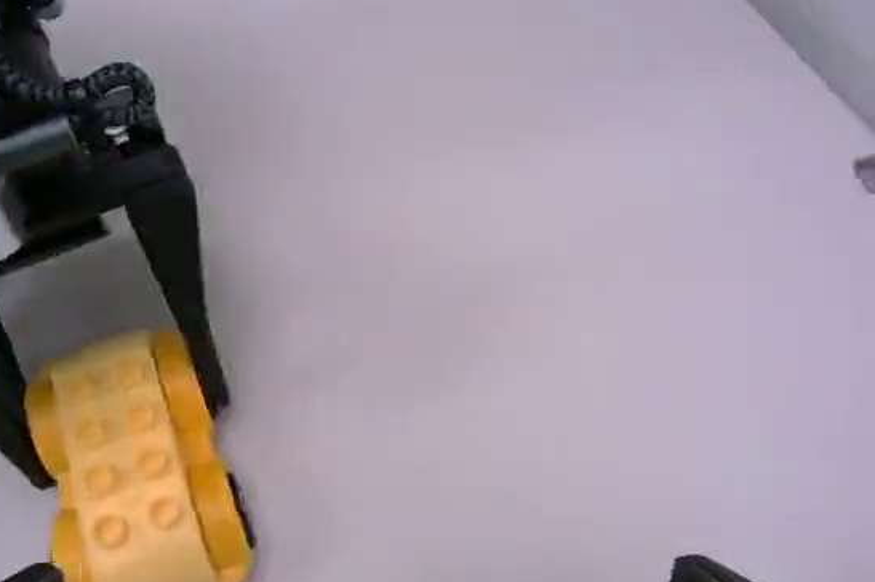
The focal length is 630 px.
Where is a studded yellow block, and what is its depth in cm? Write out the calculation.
Position in the image: (151, 541)
Edge pixels: (61, 501), (217, 454)
Size in pixels = √((217 − 61)² + (501 − 454)²) = 163 px
Real size ≈ 4.9 cm
Distance = focal length × real size / size in pixels = 630 × 4.9 / 163 = 18.9 cm
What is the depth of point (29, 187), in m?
0.17
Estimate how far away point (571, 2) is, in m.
0.36
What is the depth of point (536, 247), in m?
0.28
